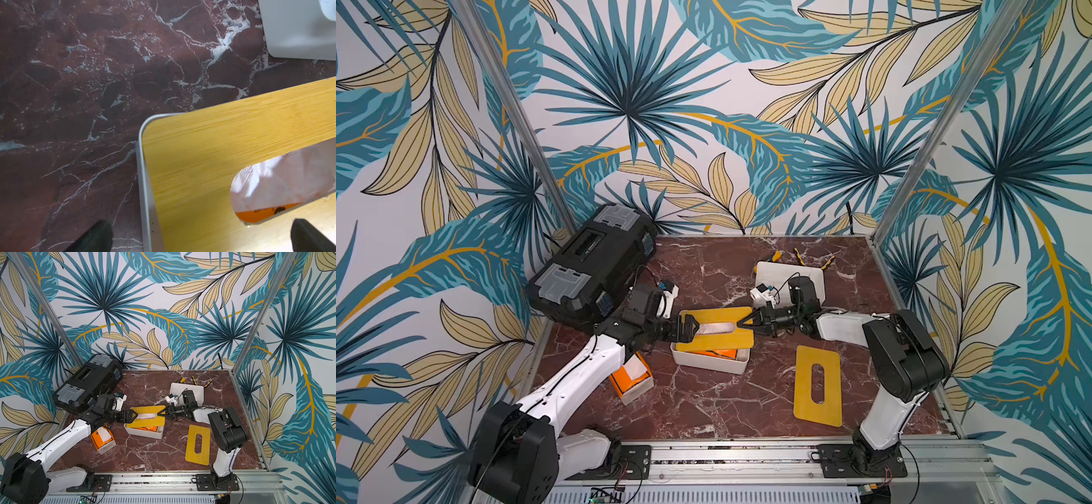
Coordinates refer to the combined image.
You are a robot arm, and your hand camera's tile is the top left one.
Query: How much distance separates the camera from the surface at (42, 215)? I need it in cm.
Result: 19.3 centimeters.
Query: How much distance separates the camera from the surface at (137, 166)? I need it in cm.
Result: 21.3 centimeters.
Query: How much distance separates the camera from the surface at (284, 147)? I need it in cm.
Result: 12.7 centimeters.
